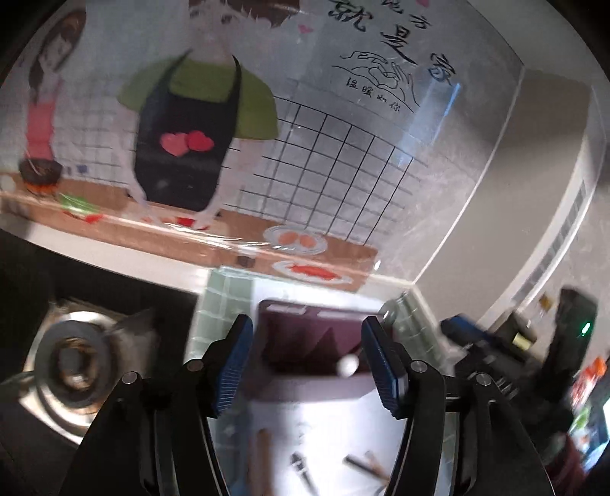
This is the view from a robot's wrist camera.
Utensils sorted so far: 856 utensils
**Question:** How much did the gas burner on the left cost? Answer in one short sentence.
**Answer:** The photo can't tell me what the burner cost.

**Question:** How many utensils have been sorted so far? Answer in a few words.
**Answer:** 856 utensils

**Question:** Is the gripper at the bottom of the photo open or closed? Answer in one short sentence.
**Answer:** The gripper is open, with a gap between its fingers.

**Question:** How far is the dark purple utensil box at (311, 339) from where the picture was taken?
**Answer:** 26.3 centimeters

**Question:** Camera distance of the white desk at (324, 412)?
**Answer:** 27.3 centimeters

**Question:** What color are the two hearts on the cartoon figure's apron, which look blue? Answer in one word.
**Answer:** Pink

